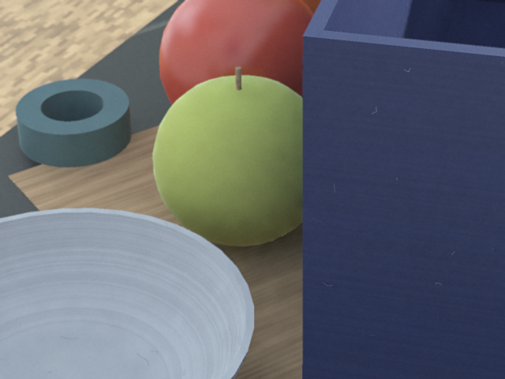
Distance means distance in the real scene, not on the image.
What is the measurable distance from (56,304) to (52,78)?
2.229 meters

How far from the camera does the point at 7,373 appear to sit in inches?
20.24

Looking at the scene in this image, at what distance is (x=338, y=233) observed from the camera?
422 millimetres

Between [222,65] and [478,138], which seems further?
[222,65]

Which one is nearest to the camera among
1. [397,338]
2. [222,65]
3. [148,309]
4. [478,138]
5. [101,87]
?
[478,138]

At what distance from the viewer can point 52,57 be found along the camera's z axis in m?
2.810

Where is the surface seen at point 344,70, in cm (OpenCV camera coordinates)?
(2.7, -3.5, 39.0)

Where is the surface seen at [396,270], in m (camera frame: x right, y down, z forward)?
(0.047, 0.026, 0.424)

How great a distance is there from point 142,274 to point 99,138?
0.398ft

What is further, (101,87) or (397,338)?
(101,87)

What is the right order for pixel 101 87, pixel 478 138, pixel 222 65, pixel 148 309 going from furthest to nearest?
pixel 101 87
pixel 222 65
pixel 148 309
pixel 478 138

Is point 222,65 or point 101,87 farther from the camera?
point 101,87

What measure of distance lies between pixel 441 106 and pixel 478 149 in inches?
0.71

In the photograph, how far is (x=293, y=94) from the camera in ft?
1.873

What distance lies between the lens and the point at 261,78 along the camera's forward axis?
1.886 ft

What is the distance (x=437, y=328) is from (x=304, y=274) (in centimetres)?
4.7

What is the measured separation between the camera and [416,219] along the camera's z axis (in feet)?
1.350

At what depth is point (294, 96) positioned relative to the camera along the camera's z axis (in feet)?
1.868

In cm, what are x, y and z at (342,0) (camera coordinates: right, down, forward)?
(2.8, -6.0, 41.4)

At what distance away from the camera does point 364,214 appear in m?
0.416

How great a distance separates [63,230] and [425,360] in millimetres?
180

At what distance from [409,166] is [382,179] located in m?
0.010

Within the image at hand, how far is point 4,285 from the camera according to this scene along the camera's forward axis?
1.778 feet
